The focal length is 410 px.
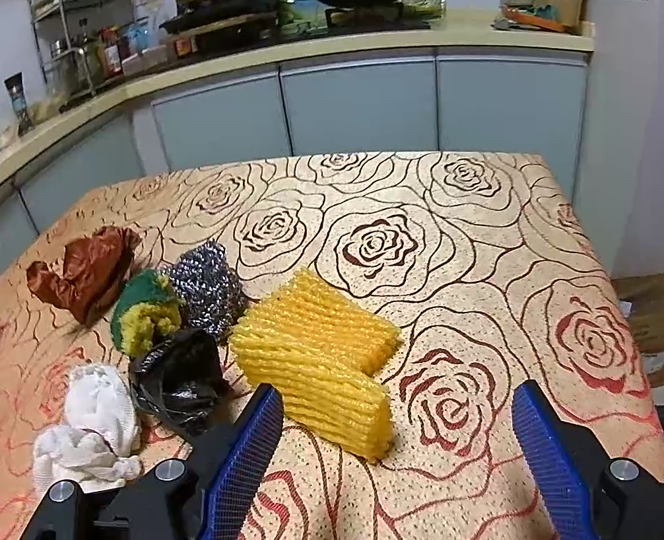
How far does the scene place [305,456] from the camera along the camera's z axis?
0.18 metres

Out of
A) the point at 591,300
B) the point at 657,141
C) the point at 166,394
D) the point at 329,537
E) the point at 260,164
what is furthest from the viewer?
the point at 657,141

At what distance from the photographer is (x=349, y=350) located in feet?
0.67

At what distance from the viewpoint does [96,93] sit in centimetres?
100.7

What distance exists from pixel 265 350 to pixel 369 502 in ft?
0.26

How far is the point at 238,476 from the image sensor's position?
0.08 m

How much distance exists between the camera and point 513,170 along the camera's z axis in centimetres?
37.5

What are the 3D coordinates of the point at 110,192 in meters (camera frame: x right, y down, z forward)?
(-0.333, -0.115, 0.534)

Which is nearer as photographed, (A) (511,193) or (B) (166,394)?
(B) (166,394)

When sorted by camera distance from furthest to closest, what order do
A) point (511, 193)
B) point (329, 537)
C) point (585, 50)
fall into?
point (585, 50)
point (511, 193)
point (329, 537)

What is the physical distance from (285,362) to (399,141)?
874mm

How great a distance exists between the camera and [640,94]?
0.57m

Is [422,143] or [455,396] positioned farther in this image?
[422,143]

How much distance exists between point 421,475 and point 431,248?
172 millimetres

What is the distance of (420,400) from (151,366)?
5.06 inches

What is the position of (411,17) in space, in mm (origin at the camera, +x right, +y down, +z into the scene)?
(218, -802, 1092)

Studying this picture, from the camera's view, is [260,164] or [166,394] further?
[260,164]

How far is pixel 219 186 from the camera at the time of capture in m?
0.45

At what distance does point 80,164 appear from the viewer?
2.607 ft

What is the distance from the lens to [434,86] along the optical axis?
2.814 ft

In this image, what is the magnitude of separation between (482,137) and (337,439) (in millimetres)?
921

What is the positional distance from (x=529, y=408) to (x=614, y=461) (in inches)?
1.36

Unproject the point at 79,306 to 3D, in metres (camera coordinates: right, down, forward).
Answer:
(-0.200, 0.025, 0.273)
